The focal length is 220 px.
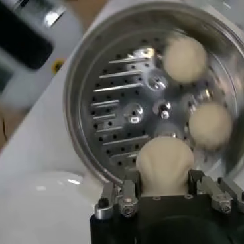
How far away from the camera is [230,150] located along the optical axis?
0.348m

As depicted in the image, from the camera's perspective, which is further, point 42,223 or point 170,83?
point 42,223

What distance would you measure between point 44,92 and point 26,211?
265 mm

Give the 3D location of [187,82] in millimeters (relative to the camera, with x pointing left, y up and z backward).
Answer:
(-111, 67, -359)

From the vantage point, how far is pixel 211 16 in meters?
0.316

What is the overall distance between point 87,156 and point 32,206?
262mm

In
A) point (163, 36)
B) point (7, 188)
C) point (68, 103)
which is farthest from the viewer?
point (7, 188)

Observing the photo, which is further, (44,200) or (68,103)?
(44,200)

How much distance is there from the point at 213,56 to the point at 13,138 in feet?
1.485

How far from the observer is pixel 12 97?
103.8cm

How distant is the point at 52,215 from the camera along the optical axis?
505mm

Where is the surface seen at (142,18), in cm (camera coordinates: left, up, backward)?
(-3.2, 16.1, -33.9)

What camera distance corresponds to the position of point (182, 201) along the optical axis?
0.507ft

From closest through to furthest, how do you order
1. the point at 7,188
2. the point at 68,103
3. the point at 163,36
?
1. the point at 68,103
2. the point at 163,36
3. the point at 7,188

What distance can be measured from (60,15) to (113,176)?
1.004 m

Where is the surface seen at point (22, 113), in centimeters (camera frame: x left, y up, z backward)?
(52.6, 4.3, -125.5)

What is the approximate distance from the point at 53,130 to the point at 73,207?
0.178 m

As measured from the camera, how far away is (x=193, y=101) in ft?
1.222

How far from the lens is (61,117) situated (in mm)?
528

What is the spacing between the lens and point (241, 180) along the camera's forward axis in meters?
0.519

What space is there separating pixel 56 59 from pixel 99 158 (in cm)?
82.4

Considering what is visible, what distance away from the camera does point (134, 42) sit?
377 millimetres

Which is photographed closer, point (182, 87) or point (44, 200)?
point (182, 87)
